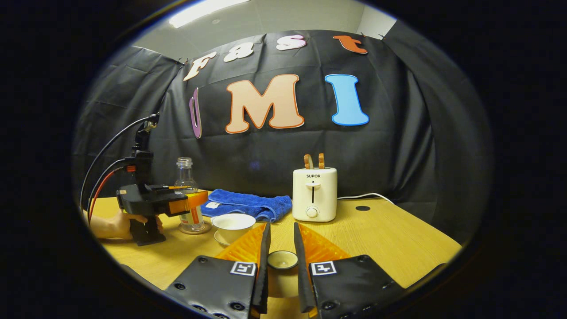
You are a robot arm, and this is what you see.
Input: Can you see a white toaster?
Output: yes
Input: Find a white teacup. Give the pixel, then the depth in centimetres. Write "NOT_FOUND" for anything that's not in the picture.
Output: 234,223, 25.8 cm
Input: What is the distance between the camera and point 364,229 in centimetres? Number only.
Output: 28.4
